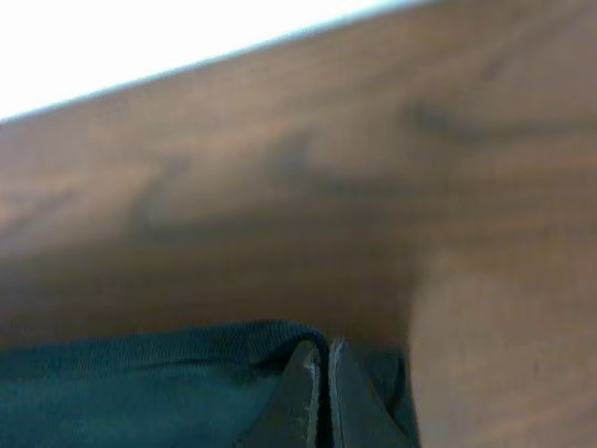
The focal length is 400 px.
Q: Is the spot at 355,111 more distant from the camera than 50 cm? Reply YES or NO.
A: NO
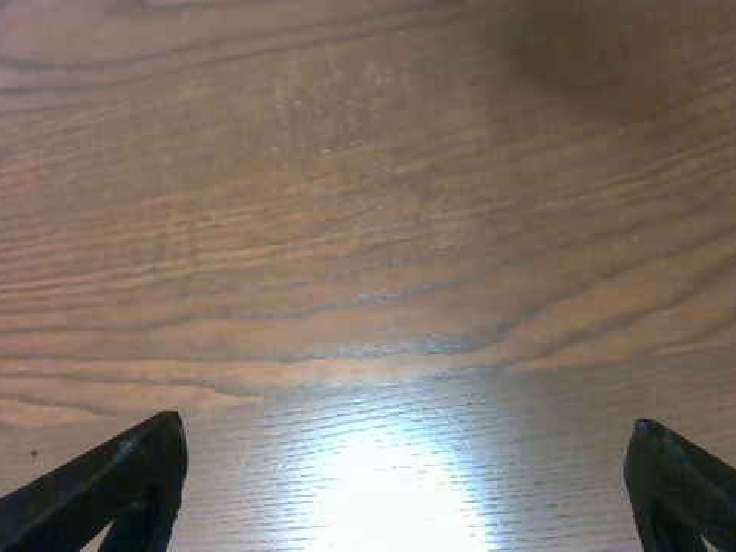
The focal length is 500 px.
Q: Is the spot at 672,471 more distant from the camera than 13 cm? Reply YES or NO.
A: NO
